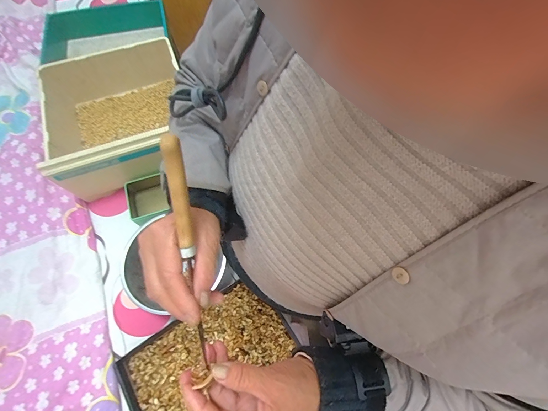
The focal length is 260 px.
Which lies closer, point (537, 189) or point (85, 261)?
point (537, 189)

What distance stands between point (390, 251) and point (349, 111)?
10.3 centimetres

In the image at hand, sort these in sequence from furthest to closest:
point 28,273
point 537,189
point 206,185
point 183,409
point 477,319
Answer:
point 28,273 > point 183,409 > point 206,185 > point 477,319 > point 537,189

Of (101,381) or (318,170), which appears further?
(101,381)

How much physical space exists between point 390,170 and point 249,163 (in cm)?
13.7

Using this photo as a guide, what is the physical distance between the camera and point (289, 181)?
0.227 metres

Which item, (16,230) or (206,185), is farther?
(16,230)

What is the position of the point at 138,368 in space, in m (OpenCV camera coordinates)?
(-0.308, 0.369, 0.597)

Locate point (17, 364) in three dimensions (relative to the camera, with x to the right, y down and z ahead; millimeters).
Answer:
(-568, 353, 584)

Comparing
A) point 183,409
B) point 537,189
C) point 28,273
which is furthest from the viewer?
point 28,273

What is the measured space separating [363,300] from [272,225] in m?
0.104

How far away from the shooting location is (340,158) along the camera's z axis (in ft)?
0.636

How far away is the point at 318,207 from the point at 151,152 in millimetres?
598

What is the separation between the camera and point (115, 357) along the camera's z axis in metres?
0.633

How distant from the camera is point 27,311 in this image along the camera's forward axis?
62.9 centimetres

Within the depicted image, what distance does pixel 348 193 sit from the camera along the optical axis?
0.654 ft

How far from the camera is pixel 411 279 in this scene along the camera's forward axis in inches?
7.08

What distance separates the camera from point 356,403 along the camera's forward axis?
25.3cm

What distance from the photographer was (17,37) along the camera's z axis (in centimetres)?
94.0

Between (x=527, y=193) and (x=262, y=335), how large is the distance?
604mm

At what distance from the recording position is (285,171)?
8.99 inches

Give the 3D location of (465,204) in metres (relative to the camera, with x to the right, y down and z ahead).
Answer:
(0.116, -0.001, 0.159)

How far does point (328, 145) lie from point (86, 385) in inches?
29.32
